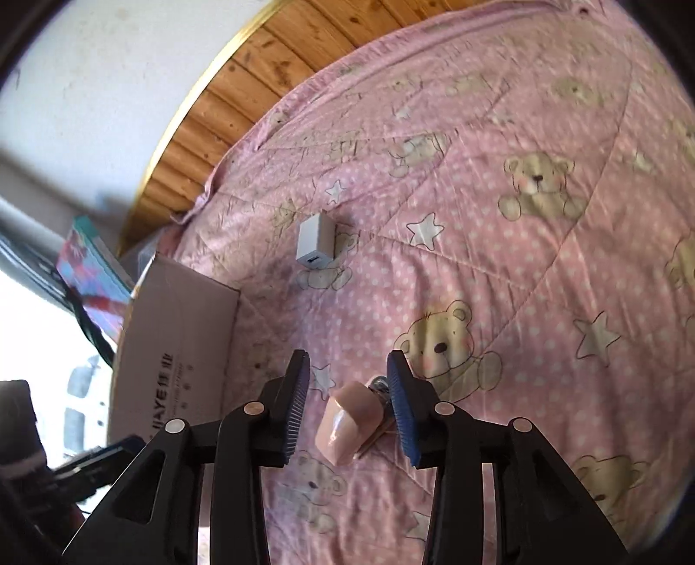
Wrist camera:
Input: Find the distance between pixel 461,135 and the pink bear-print quilt at 521,270. (in meters) A rough figure will do.
Output: Approx. 0.13 m.
Input: What's the depth of pixel 328,229 in this frame in meters? A rough figure will do.
Output: Approx. 0.24 m.
Input: Could you work out the distance between pixel 308,488 and pixel 121,374 in meters? A rough figure will do.
Output: Approx. 0.20 m.
Input: Judge whether the pink bear-print quilt at 521,270 lies more than 0.3 m away from the camera.
Output: No.
Input: What's the distance from my viewpoint to pixel 461,135 in meters? A rough figure will do.
Output: Approx. 0.18 m.
